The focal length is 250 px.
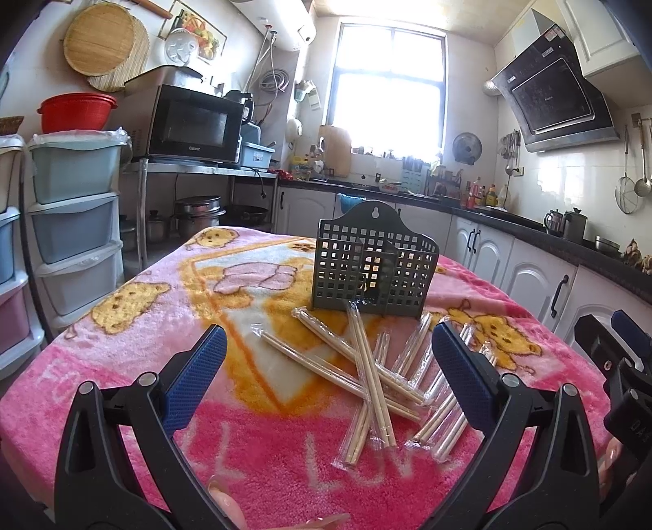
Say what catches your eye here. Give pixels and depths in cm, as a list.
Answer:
- dark green perforated utensil holder (373,271): 35.9 cm
- pink blanket-covered table (135,326): 23.7 cm
- microwave (192,126): 71.9 cm

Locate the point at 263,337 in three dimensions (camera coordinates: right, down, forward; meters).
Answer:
(-0.072, 0.090, 0.276)

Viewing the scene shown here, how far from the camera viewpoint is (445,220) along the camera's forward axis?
157.4 cm

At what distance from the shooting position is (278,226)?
5.941 feet

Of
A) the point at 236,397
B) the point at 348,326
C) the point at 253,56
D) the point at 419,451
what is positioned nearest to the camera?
the point at 419,451

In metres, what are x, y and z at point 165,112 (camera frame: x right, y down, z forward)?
(-0.536, -0.493, 0.607)

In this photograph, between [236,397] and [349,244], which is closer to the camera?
[236,397]

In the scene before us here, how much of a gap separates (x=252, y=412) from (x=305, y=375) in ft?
0.227

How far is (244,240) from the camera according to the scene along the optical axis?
66.9 centimetres

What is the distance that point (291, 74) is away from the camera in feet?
5.547

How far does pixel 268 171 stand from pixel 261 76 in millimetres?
879

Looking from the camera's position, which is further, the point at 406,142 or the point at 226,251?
the point at 406,142

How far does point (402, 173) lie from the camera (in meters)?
2.040

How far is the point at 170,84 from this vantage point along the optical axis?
59.4 centimetres

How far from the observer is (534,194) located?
1.239m

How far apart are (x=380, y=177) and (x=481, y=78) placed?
1.585 meters

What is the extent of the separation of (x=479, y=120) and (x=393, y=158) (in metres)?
0.975

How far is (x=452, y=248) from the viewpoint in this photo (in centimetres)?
149.2
